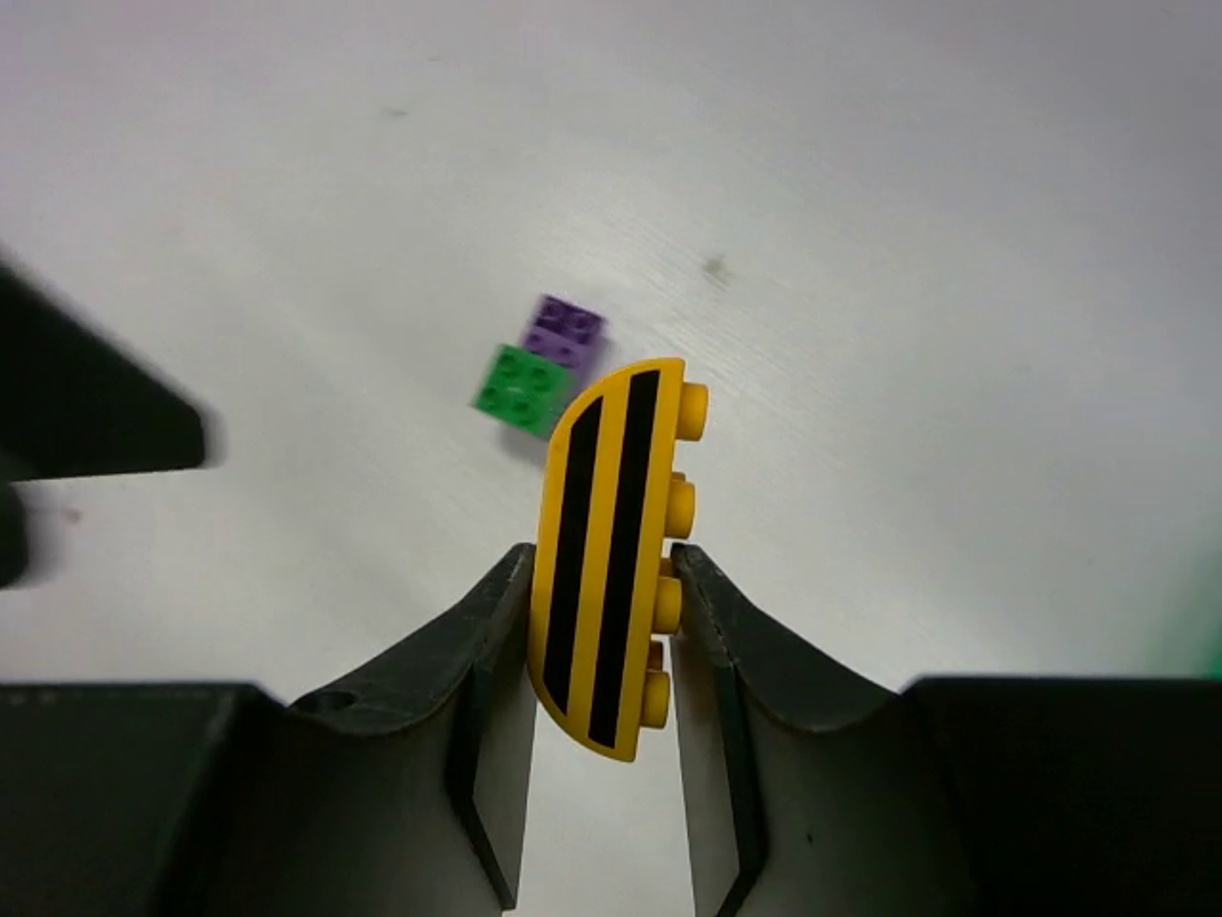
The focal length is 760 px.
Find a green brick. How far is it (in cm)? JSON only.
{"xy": [524, 392], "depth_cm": 31.9}
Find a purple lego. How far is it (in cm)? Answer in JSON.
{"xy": [562, 335], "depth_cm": 34.1}
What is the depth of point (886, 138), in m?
0.35
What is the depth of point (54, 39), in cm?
44.3
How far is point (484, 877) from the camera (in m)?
0.08
